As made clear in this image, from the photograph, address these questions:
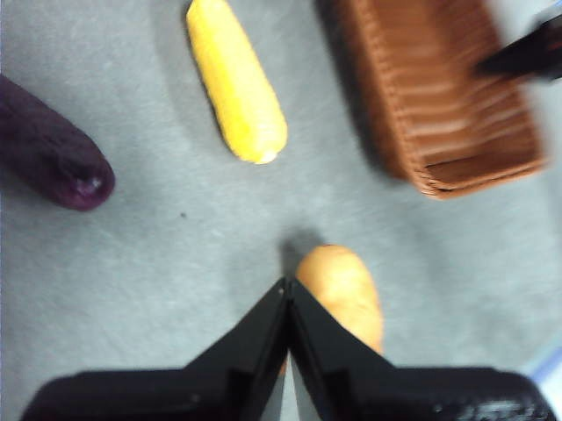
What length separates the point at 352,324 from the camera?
0.851 feet

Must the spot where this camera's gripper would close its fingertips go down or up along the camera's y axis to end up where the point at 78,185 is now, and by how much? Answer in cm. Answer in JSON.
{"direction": "up", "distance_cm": 4.1}

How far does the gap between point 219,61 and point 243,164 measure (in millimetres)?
76

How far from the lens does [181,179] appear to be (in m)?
0.282

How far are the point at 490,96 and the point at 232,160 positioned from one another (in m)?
0.308

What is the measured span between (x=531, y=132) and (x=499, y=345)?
228 millimetres

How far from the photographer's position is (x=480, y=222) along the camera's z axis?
460mm

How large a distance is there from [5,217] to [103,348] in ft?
0.302

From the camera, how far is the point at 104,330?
0.772ft

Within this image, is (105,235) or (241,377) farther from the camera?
(105,235)

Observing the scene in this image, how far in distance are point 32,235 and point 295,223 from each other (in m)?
0.180

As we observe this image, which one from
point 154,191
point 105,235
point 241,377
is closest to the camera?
point 241,377

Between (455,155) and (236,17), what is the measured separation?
0.275 meters

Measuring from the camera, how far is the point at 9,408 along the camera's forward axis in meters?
0.205

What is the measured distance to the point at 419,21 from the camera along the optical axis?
0.477 meters

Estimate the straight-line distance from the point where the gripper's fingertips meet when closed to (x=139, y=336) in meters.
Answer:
0.152

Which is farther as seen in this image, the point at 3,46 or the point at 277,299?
the point at 3,46

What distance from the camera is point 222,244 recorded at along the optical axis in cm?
28.7

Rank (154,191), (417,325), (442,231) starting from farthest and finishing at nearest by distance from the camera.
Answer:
(442,231) → (417,325) → (154,191)

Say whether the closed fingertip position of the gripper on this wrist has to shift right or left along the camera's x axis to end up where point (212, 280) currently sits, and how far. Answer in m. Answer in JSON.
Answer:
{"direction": "left", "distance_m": 0.052}

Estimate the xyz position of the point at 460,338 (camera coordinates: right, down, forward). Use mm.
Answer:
(171, 127, 396)

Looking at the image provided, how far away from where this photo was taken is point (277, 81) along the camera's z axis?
35.1cm

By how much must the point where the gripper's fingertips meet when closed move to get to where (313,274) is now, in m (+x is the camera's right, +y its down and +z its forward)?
(0.017, 0.016, 0.135)

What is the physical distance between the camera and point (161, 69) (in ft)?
0.967

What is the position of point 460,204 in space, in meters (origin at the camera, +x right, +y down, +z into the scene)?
(0.193, -0.007, 0.448)

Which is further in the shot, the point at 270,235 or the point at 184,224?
the point at 270,235

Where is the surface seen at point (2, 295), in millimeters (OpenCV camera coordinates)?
(-153, 45, 214)
